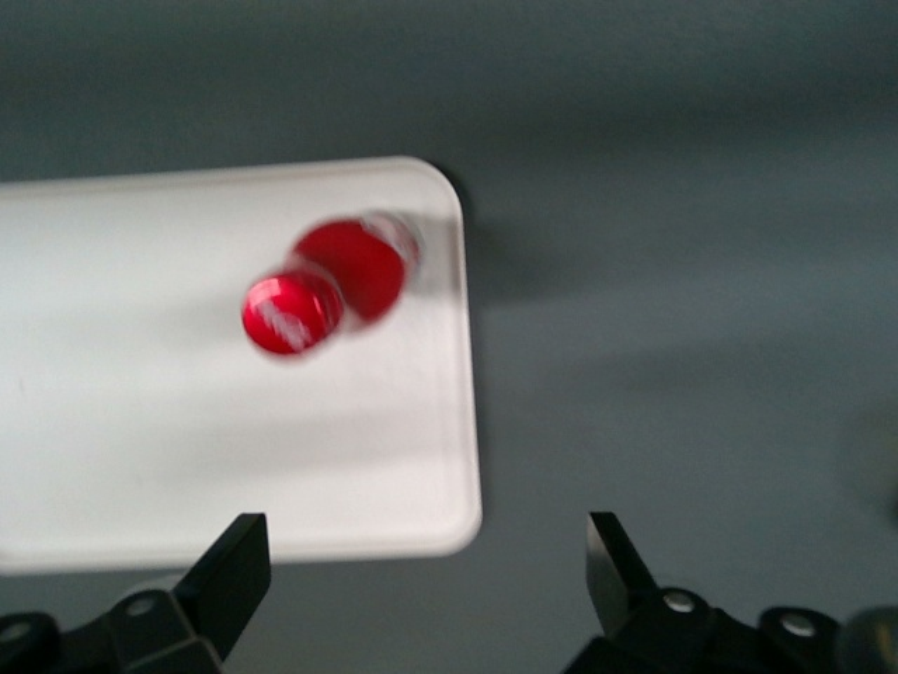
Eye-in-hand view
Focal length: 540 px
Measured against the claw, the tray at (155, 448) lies left.
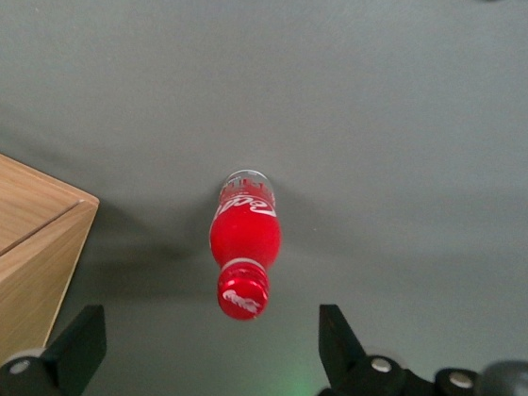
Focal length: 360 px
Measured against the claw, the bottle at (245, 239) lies right.
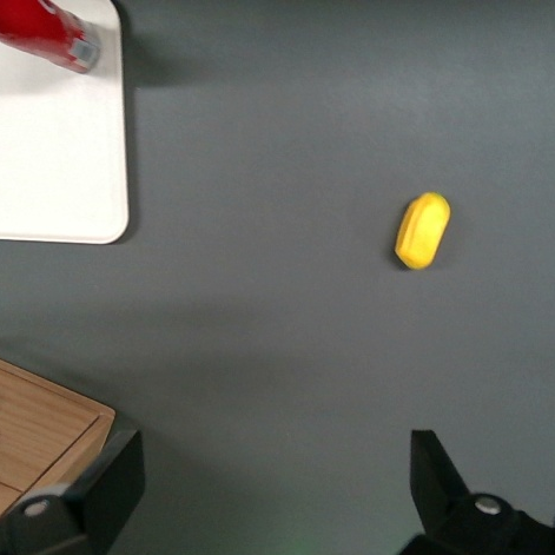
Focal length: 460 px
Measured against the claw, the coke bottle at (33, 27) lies left.
